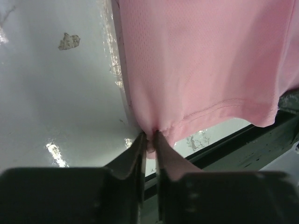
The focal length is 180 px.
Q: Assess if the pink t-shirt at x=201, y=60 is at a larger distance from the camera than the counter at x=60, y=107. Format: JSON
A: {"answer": true}
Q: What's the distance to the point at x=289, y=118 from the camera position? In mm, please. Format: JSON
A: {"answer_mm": 305}
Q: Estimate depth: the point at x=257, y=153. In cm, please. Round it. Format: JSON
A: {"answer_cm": 31}
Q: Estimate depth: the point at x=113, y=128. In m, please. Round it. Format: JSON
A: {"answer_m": 0.13}
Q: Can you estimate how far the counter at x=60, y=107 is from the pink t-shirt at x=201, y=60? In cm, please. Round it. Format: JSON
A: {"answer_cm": 10}
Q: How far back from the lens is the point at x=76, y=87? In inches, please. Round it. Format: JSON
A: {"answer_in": 4}
